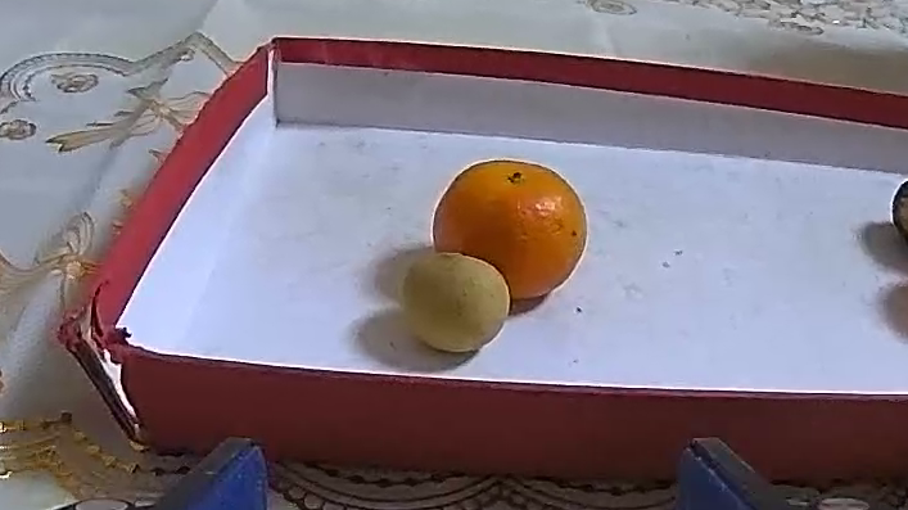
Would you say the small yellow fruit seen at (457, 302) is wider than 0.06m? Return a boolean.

False

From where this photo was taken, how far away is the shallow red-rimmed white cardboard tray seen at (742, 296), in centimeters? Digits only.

29

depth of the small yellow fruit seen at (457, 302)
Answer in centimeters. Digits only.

24

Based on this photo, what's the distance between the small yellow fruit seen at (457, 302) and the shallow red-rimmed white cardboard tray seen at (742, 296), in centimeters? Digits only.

10

